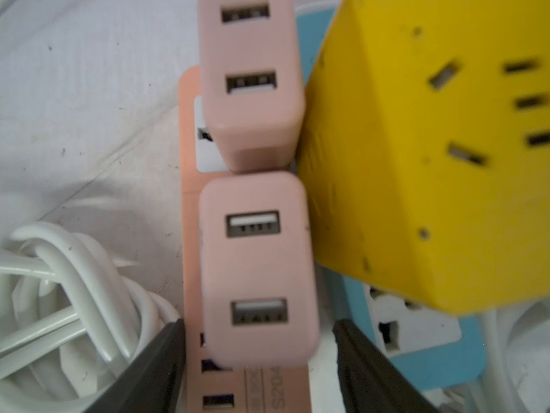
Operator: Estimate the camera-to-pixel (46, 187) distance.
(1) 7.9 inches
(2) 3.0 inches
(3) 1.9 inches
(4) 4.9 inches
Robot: 4
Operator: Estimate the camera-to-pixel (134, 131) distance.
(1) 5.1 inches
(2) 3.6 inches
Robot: 1
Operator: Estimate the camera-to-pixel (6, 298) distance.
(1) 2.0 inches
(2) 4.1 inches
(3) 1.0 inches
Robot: 2
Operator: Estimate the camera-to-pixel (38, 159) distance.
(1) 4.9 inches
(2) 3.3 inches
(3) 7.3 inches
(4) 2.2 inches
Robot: 1
